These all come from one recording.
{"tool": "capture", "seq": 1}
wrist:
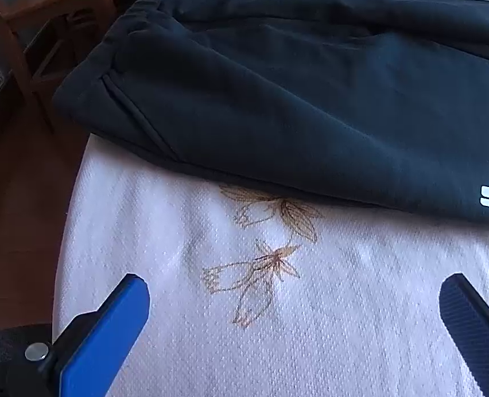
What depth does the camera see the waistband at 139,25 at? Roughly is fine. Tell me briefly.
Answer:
Close to 28 cm.
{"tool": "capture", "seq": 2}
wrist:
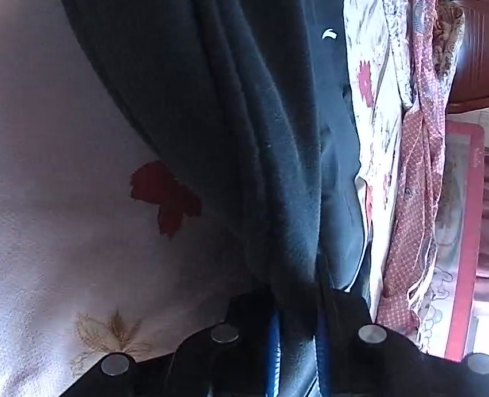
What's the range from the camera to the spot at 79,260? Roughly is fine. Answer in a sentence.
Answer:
Its depth is about 14 cm.
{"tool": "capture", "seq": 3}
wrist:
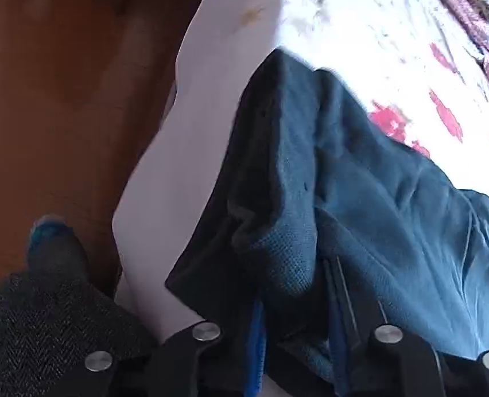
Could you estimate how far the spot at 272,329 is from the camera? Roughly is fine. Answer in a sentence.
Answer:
The camera is 11 cm from the spot at 272,329.
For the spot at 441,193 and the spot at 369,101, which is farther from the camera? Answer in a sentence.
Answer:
The spot at 369,101 is further.
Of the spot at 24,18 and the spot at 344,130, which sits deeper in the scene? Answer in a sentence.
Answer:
It's the spot at 24,18.
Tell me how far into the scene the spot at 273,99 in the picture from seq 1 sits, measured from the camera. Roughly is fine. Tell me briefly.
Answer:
Roughly 21 cm from the viewpoint.
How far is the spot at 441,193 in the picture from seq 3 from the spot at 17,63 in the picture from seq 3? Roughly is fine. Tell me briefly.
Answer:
Best guess: 81 cm.
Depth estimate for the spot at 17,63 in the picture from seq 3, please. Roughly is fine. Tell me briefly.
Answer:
62 cm from the camera.
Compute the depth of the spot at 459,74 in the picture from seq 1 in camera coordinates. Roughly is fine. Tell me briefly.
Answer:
25 cm.
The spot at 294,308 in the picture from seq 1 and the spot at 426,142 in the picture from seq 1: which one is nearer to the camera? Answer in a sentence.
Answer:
That's the spot at 294,308 in the picture from seq 1.
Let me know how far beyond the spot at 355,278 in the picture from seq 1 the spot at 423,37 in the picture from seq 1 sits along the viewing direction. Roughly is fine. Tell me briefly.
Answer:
About 11 cm further away.
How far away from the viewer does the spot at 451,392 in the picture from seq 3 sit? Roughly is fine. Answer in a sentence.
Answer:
The camera is 6 cm from the spot at 451,392 in the picture from seq 3.
